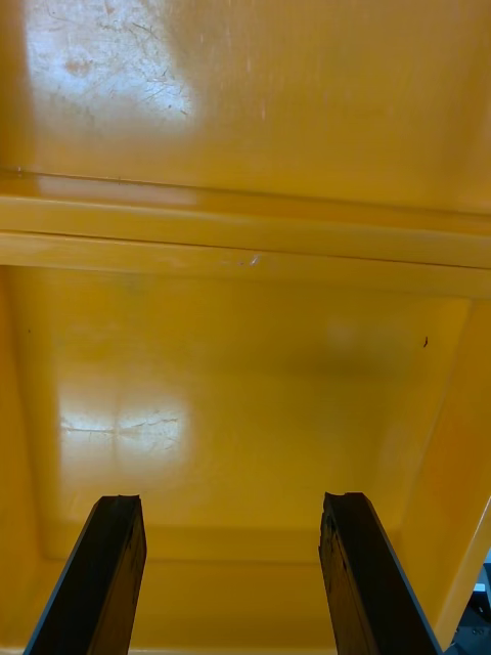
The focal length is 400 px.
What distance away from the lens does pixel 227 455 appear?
30.3cm

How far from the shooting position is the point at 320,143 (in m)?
0.226

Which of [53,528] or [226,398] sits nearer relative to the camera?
[226,398]

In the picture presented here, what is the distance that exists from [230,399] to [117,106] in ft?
0.639

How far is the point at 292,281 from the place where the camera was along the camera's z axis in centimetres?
18.8

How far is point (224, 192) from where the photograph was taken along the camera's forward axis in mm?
232

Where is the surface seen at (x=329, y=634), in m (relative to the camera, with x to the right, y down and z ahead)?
(0.074, 0.250, 0.313)

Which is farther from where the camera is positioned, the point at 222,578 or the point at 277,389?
the point at 222,578

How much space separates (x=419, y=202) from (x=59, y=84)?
213 millimetres

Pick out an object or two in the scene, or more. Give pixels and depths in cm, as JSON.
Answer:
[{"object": "yellow bins", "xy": [247, 389], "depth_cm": 28.2}]

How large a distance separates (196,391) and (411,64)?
0.233 metres

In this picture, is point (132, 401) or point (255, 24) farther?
point (132, 401)

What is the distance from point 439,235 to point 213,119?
13.2 centimetres

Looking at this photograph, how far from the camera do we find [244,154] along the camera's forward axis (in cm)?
22.6

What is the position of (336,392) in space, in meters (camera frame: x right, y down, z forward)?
(0.071, 0.053, 0.286)

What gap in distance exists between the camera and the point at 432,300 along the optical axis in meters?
0.263

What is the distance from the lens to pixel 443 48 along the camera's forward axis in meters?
0.210

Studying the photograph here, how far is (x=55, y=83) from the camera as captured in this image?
0.690 ft
